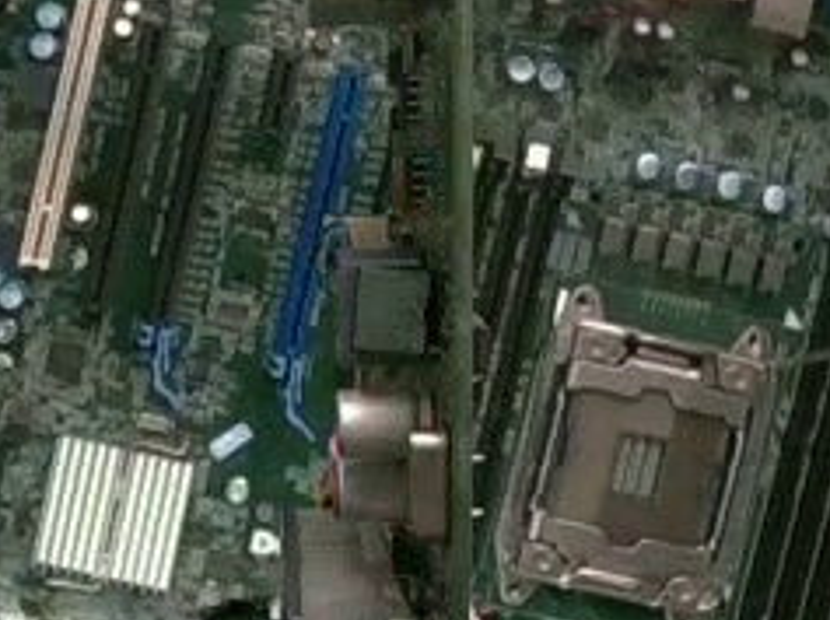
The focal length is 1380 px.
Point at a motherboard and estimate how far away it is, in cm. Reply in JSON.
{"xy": [723, 173], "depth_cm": 43.0}
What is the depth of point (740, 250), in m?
0.431
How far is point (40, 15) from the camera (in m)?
0.419
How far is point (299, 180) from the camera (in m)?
0.430
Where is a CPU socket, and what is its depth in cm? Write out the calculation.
Pixel: (639, 443)
Edge pixels: (605, 595), (668, 340)
Size in the image = sqrt((668 - 605)^2 + (595 - 340)^2) = 263 px
True size ≈ 8.3 cm
Depth = focal length * true size / size in the image = 1380 * 8.3 / 263 = 43.6 cm
